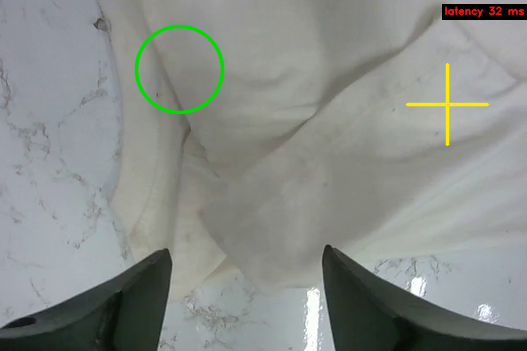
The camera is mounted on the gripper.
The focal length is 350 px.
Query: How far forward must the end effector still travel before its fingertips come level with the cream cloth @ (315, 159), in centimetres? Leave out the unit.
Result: 8.9
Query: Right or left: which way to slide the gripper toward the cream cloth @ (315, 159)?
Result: right
